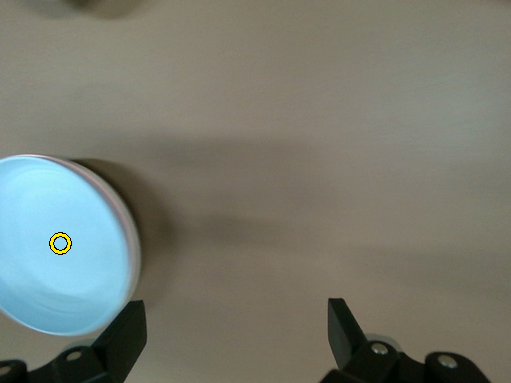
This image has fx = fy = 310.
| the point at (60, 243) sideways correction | left by 210 millimetres |
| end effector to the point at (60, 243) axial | 182 millimetres |
